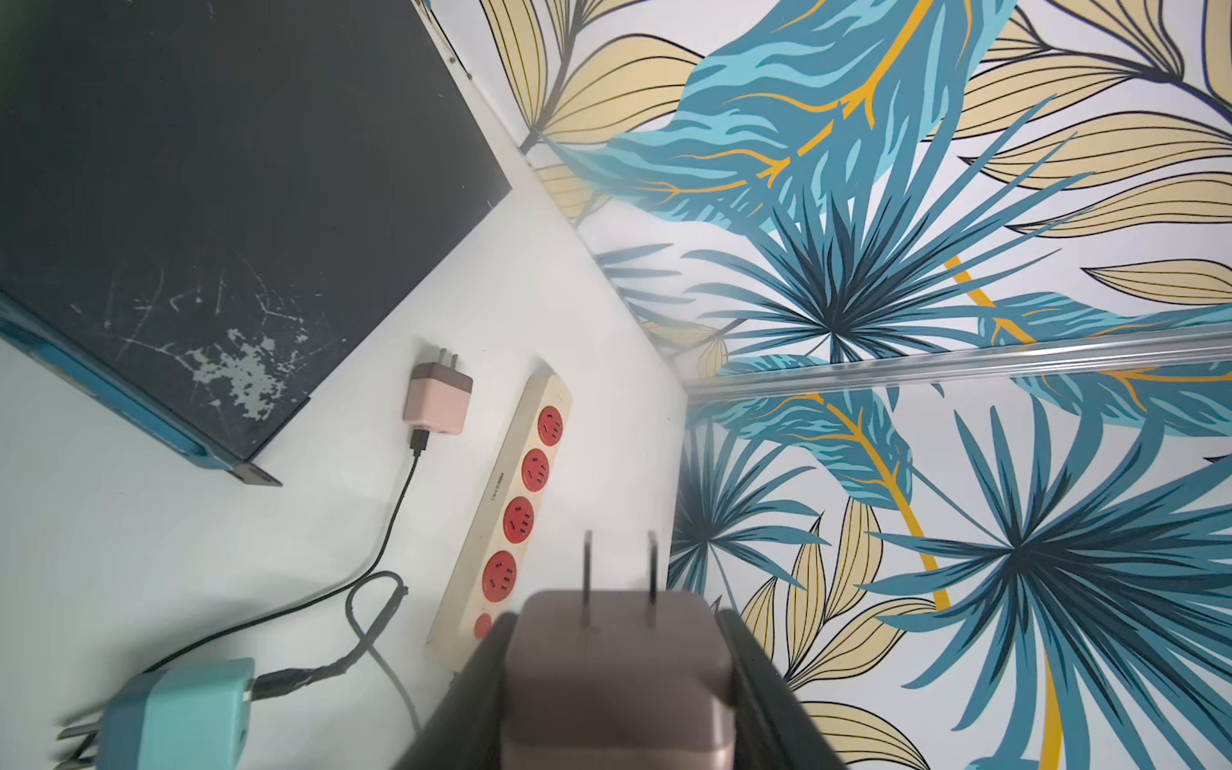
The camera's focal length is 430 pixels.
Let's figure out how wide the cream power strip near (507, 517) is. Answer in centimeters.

My estimate is 5.1cm.

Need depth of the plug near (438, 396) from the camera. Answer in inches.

12.8in or so.

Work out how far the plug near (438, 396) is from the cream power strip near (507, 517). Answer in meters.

0.115m or so.

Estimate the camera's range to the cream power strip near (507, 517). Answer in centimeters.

It's about 36.9cm away.

